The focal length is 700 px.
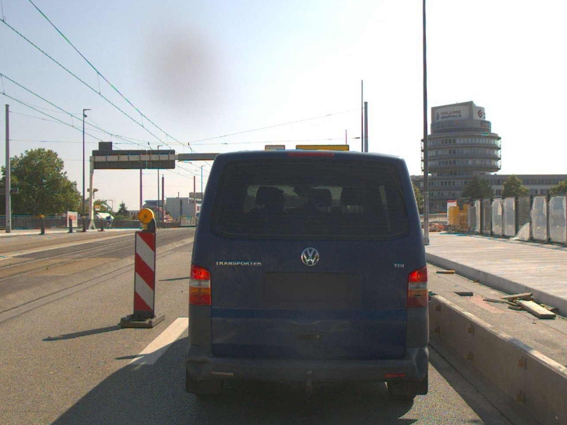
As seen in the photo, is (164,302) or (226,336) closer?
(226,336)

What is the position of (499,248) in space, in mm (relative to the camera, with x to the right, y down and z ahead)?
(7337, 1184, 23735)

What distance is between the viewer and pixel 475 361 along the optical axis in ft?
21.9

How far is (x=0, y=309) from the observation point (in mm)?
10330

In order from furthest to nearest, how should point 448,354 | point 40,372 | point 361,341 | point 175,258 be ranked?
point 175,258
point 448,354
point 40,372
point 361,341

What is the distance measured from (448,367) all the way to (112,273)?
436 inches

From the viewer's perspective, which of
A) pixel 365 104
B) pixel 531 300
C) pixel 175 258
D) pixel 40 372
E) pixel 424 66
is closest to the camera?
pixel 40 372

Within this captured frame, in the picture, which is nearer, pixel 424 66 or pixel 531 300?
pixel 531 300

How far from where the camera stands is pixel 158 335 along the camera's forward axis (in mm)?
9099

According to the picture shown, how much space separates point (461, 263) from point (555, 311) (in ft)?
25.2

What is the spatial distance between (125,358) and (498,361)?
3726 millimetres

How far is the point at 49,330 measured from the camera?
8.95 meters

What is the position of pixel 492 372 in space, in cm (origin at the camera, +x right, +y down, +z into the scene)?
(179, 131, 598)

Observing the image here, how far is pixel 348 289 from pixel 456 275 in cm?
1360

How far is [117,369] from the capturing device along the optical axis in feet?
22.3

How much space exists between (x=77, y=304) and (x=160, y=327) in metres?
2.64

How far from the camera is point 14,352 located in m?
7.64

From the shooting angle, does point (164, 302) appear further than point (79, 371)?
Yes

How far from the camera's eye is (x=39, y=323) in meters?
9.39

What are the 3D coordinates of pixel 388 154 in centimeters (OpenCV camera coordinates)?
(78, -41, 519)

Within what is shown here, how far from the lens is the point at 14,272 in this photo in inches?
589

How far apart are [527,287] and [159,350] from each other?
324 inches

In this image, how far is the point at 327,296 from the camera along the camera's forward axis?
506 cm
